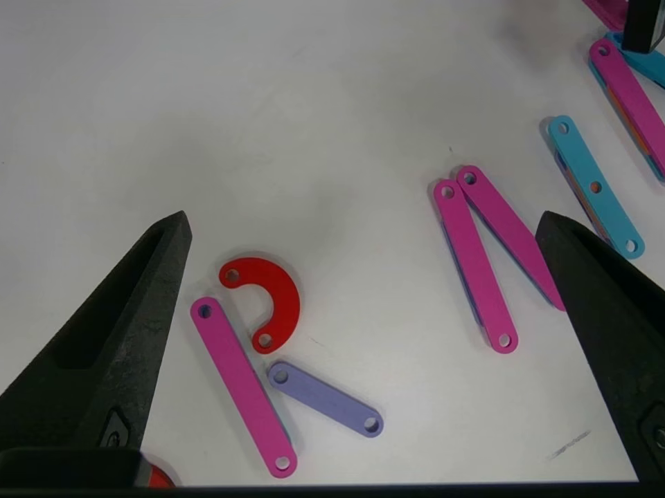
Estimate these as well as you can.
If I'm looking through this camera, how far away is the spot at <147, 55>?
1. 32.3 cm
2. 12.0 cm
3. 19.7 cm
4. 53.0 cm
1
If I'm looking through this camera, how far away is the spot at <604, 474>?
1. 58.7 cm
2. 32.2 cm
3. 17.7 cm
2
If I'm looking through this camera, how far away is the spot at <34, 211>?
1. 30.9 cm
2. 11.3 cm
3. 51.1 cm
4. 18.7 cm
1
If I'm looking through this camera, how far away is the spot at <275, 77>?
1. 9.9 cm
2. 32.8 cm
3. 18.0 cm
2
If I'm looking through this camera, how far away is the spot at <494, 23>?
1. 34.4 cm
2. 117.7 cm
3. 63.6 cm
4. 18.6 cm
1
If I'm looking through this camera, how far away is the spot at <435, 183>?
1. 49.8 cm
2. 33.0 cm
2
